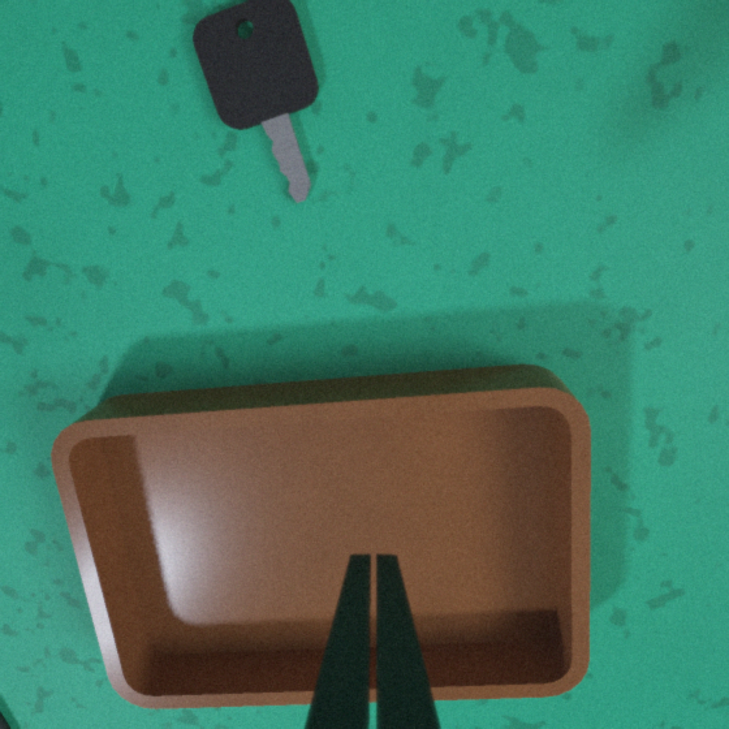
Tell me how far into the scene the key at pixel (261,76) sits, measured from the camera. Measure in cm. 13.1 centimetres
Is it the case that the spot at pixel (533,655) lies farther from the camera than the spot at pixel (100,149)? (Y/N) Y
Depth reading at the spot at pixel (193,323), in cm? 15.0 centimetres
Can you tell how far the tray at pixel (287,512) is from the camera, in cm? 16.0 centimetres
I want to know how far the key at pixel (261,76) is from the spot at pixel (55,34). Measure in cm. 4.7 centimetres
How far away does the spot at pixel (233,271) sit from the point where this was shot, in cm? 14.6 centimetres
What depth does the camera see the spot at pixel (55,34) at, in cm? 13.3 centimetres
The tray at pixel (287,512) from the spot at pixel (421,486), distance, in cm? 3.7 centimetres
